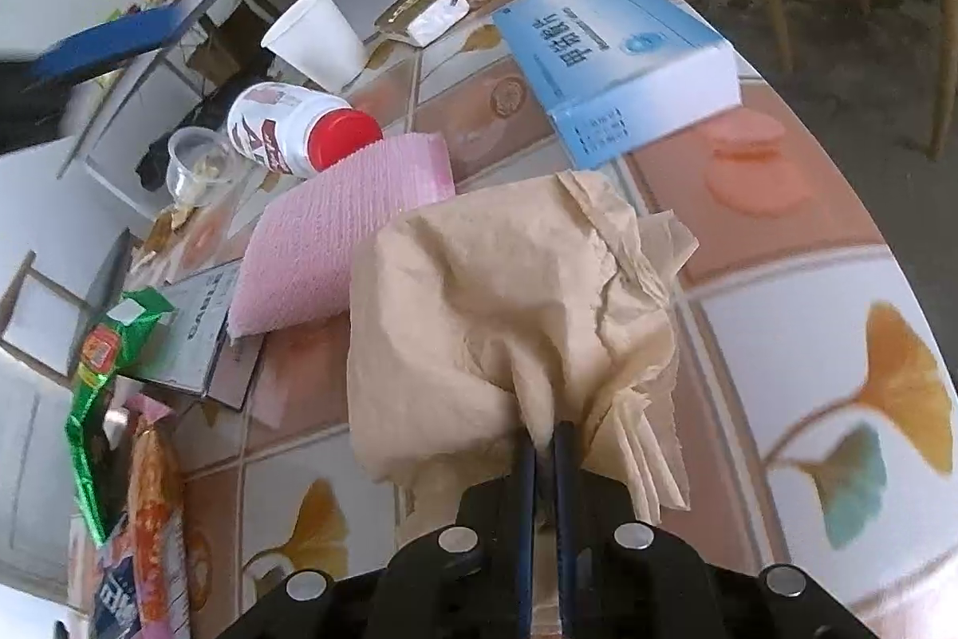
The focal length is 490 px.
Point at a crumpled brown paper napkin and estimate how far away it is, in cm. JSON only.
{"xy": [498, 309], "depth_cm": 11.3}
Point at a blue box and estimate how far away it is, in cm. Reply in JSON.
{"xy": [617, 53], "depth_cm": 15.9}
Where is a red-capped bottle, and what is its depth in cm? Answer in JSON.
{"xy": [298, 129], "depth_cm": 23.3}
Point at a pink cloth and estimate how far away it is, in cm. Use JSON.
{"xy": [346, 221], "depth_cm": 17.7}
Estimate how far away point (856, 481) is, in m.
0.095
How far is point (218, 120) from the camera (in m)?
1.034
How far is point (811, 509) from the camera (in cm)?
9.5
